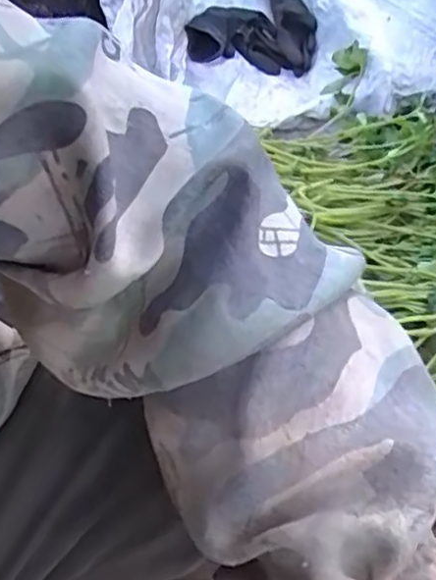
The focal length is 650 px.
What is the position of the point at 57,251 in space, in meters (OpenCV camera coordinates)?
(-0.059, -0.014, 0.243)

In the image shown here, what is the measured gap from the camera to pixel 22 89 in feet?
0.657

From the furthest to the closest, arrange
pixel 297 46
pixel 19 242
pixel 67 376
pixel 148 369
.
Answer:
pixel 297 46, pixel 67 376, pixel 148 369, pixel 19 242

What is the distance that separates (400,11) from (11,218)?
0.992 metres

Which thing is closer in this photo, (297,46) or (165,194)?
(165,194)

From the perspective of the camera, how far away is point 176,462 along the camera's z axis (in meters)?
0.284

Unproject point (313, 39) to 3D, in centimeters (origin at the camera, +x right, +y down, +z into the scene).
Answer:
(16.0, -41.9, 105.9)

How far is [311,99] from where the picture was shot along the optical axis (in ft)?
3.232

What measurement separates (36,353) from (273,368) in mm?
116

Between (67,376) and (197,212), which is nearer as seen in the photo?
(197,212)

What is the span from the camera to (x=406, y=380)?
269mm

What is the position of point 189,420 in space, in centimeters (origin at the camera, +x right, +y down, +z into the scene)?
(-1.1, 5.2, 26.6)

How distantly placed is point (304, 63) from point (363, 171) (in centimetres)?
31.9

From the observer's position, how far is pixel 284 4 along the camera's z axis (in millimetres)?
1054

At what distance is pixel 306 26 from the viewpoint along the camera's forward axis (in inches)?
41.19

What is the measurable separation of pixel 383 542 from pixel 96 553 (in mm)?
198

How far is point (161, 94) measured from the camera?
0.824ft

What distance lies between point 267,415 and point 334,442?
27 mm

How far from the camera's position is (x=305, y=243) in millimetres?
260

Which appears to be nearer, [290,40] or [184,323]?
[184,323]

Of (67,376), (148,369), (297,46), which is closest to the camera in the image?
(148,369)

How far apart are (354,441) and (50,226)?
5.32 inches

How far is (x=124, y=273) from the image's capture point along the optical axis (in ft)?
0.747
